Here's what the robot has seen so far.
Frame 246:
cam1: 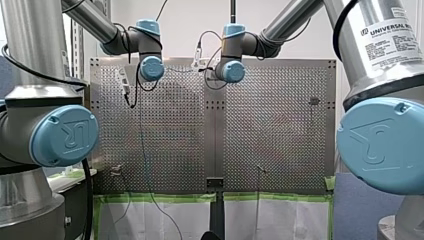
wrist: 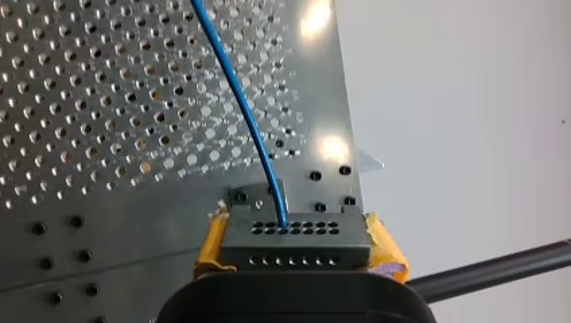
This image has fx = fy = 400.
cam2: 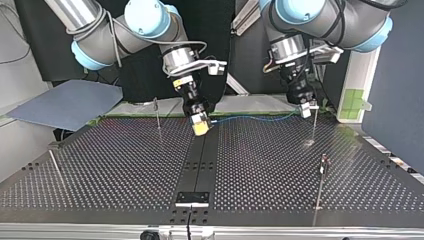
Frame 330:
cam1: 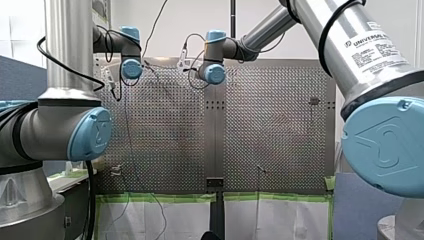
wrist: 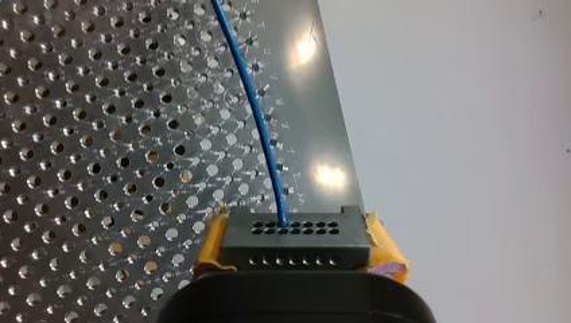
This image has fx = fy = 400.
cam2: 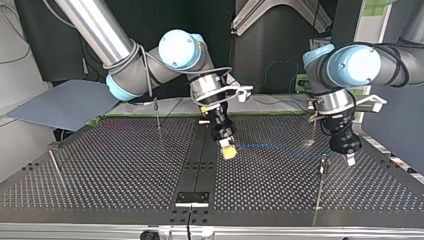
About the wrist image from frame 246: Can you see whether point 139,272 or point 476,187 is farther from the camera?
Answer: Of point 139,272 and point 476,187, the one sitting further away is point 476,187.
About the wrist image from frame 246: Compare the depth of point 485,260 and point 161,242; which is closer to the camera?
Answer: Of the two, point 485,260 and point 161,242, the one nearest the camera is point 161,242.
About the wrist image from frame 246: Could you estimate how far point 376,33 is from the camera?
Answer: The image puts point 376,33 at a depth of 0.397m.
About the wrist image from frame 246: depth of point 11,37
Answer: Seen from the camera, point 11,37 lies at a depth of 0.326m.
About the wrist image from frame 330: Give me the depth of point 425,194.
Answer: The range from the camera to point 425,194 is 0.360m.
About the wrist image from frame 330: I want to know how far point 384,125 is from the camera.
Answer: The image puts point 384,125 at a depth of 0.349m.
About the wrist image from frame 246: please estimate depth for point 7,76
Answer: The distance between the lens and point 7,76 is 0.328m.
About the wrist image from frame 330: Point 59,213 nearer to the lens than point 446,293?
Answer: yes
